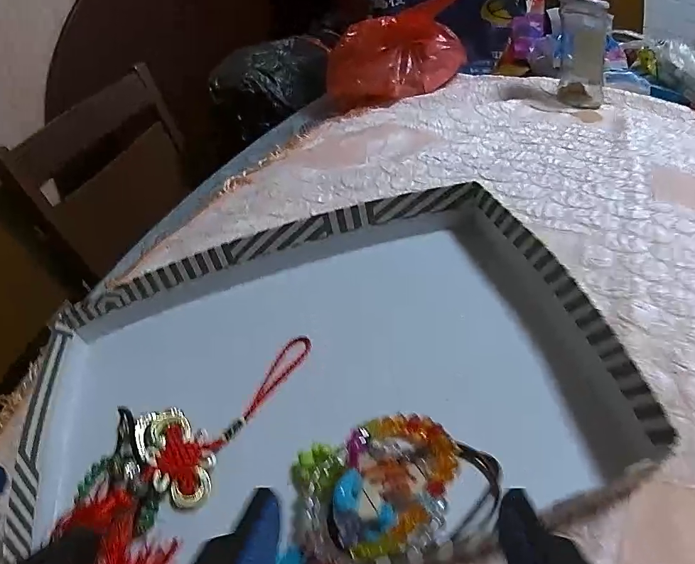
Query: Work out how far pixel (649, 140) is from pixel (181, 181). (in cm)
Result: Roughly 84.0 cm.
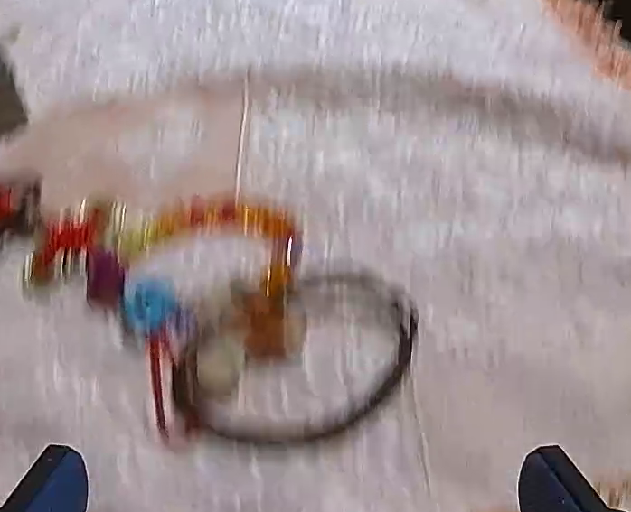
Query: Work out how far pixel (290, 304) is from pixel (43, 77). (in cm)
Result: Roughly 26.1 cm.
